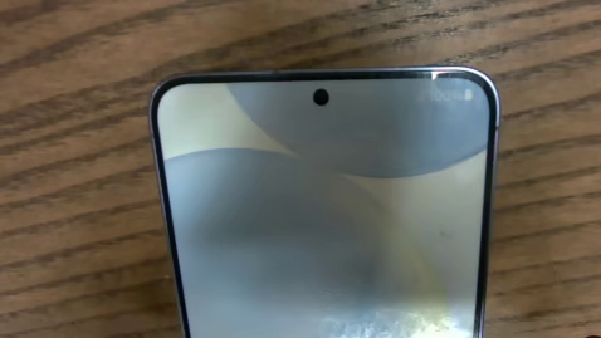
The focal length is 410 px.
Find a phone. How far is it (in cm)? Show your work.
Pixel: (325, 165)
Opposite edges: (174, 266), (487, 257)
Span in pixels = √((487 − 174)² + (266 − 257)²) = 313 px
Actual span ≈ 7.6 cm
Distance = focal length × actual span / span in pixels = 410 × 7.6 / 313 = 10.0 cm
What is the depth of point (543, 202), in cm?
10.2
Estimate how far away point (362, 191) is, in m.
0.09
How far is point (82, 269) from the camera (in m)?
0.11
